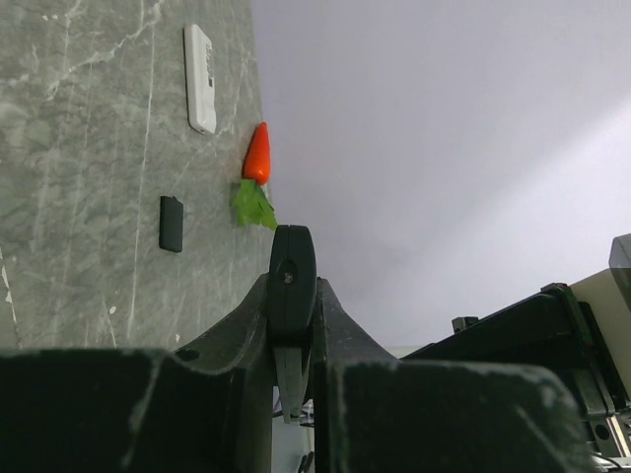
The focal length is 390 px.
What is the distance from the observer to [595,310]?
183 mm

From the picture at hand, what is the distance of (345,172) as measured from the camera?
0.81 m

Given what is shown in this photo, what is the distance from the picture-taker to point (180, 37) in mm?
474

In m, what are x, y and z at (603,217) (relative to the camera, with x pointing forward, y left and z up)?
(0.744, -0.565, 0.042)

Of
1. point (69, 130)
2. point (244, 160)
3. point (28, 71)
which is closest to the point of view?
point (28, 71)

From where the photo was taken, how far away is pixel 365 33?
2.512 feet

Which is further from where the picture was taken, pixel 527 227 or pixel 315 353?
pixel 527 227

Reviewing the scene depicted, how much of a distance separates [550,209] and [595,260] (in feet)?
0.46

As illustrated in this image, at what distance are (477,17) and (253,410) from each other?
0.86m

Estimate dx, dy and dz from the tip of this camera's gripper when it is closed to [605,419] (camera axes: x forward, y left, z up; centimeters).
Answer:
(1.8, -13.4, -6.1)

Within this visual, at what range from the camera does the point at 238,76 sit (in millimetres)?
667

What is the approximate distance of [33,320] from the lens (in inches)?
9.85

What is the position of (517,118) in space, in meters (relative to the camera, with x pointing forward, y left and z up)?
(0.740, -0.392, 0.233)

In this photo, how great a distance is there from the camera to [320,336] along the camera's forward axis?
8.8 centimetres

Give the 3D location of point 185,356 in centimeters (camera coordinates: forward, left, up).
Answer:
(7.4, 2.5, -2.3)

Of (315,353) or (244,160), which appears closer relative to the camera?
(315,353)

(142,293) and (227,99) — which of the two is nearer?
(142,293)

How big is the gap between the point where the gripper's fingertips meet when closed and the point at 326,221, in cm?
68.7

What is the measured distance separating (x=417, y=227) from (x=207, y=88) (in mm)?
500

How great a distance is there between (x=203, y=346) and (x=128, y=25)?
404mm

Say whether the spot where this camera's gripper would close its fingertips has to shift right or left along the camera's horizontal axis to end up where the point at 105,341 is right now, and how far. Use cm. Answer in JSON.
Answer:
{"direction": "left", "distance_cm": 16.4}

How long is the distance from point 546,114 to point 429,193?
0.855ft

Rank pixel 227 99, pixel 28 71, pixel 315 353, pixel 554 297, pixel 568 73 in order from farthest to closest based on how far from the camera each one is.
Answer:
pixel 568 73
pixel 227 99
pixel 28 71
pixel 554 297
pixel 315 353

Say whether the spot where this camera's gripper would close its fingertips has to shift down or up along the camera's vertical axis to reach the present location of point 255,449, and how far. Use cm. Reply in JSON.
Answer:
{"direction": "down", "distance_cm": 2.8}

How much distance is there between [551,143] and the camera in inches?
28.99

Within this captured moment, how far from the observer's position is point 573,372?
0.17 meters

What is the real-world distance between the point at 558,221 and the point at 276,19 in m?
0.70
